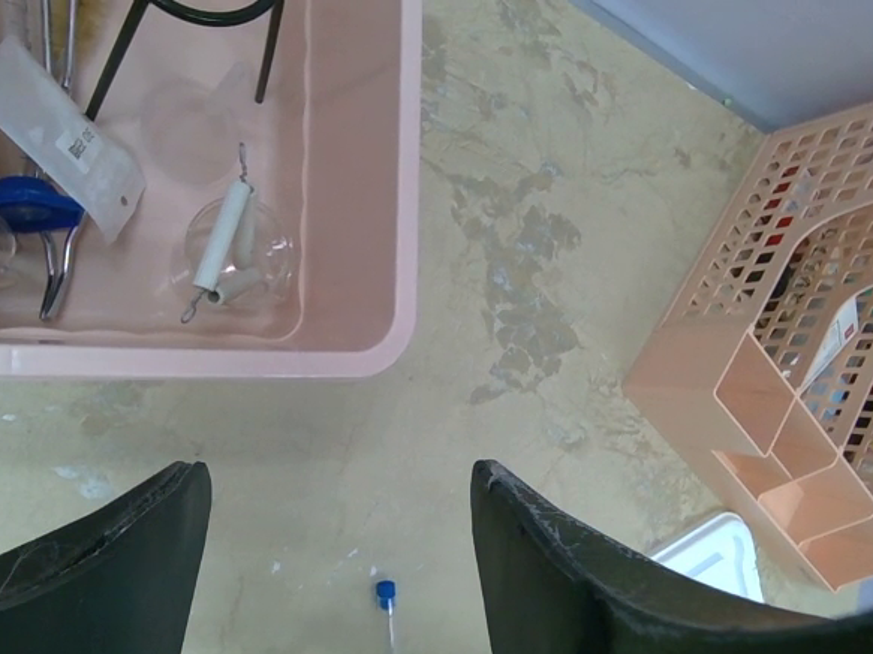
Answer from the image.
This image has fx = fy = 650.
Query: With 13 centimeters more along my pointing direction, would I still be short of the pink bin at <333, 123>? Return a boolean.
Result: True
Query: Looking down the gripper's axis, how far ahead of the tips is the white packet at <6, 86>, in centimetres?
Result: 21.6 centimeters
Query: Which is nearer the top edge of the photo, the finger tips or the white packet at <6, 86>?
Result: The white packet at <6, 86>
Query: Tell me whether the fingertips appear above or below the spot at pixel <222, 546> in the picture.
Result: Above
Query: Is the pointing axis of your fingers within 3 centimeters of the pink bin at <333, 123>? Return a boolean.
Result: False
